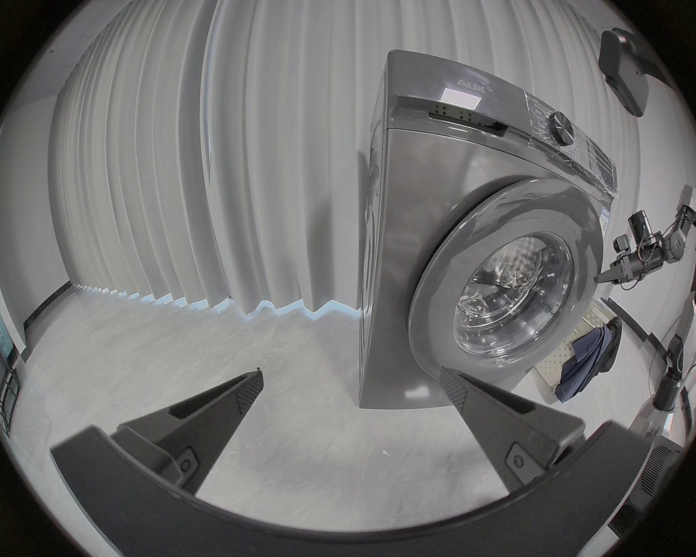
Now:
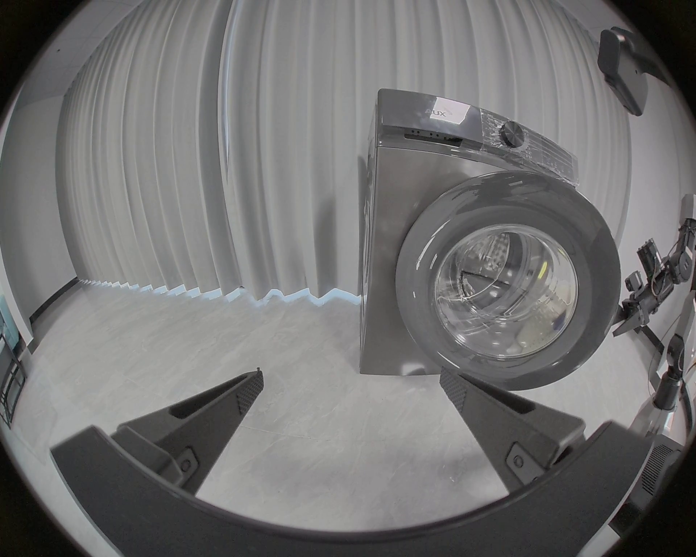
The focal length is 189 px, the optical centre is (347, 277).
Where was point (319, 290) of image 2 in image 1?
[313, 304]
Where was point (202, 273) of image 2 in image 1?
[187, 282]
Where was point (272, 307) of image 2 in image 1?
[262, 322]
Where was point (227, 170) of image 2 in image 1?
[208, 169]
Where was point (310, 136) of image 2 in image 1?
[301, 127]
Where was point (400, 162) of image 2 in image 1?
[422, 153]
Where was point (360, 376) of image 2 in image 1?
[359, 409]
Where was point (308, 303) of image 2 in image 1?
[302, 317]
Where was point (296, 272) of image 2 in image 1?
[288, 282]
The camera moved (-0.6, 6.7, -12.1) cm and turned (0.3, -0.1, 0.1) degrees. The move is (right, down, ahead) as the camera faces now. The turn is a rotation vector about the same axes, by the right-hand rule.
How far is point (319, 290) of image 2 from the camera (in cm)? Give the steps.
Same point in image 1: (313, 304)
Lens distortion: small
With the camera's turn undone = (313, 304) rotated by (-0.3, 0.1, -0.1) degrees = (313, 305)
Shift in y = 305 - 290 = 15 px
Pixels from centre = 305 - 277 = 28 px
Depth = (focal length * move down - pixels from centre * move ahead) / shift = (189 * 6.7 - 28 * (-12.1)) / 15 = (1266.3 - (-338.8)) / 15 = 1605.1 / 15 = 107.0 cm
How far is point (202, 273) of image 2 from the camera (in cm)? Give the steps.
Same point in image 1: (187, 282)
Lens distortion: too large to triangulate
Depth by eye: about 102.0 cm
